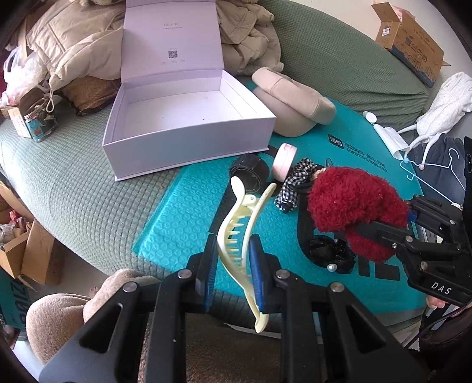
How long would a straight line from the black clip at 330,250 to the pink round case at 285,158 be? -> 0.136 m
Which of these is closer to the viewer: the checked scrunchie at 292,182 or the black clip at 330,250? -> The black clip
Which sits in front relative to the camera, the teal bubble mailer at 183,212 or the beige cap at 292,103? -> The teal bubble mailer
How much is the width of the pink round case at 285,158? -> 0.025 m
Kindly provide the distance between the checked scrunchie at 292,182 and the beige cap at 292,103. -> 0.183 m
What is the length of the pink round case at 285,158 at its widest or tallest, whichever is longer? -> 0.053 m
